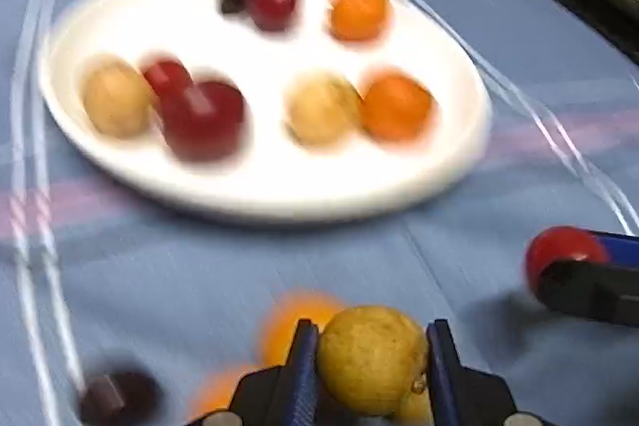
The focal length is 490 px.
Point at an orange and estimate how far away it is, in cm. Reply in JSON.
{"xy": [394, 101], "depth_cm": 24.7}
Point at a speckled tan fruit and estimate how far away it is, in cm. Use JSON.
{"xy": [118, 97], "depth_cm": 19.6}
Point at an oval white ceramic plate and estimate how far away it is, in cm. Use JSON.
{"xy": [140, 14], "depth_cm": 28.6}
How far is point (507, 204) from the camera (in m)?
0.260
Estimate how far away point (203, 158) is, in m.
0.214
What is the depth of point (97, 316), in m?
0.166
